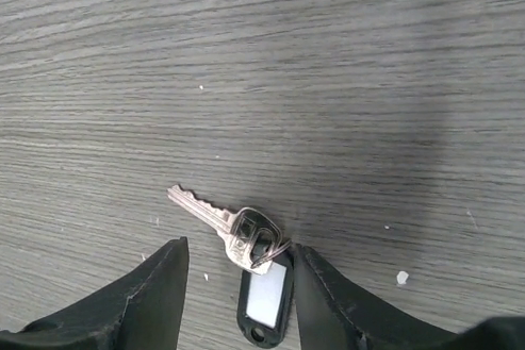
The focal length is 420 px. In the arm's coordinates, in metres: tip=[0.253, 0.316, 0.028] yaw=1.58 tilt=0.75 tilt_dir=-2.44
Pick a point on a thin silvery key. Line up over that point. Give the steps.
Thin silvery key: at (250, 235)
Spot straight below the gripper: (253, 245)
Offset right in the image: about -0.001 m
Offset up in the image: about 0.004 m
Image right, in the arm's axes = (cos(yaw), sin(yaw)) = (cos(1.58), sin(1.58)) = (-0.009, 1.000)
Image up, in the arm's axes = (-sin(yaw), cos(yaw)) = (-1.000, -0.009)
Move = offset right * image right + offset up * image up = -0.001 * (-0.009, 1.000) + 0.004 * (-1.000, -0.009) = (-0.004, -0.001) m
New position = tip + move = (0.253, 0.316) + (-0.004, -0.001) = (0.249, 0.315) m
Length of the move = sqrt((-0.004)^2 + (-0.001)^2) = 0.004 m
Lined up before the move (within 0.02 m)? 0.004 < 0.02, so yes
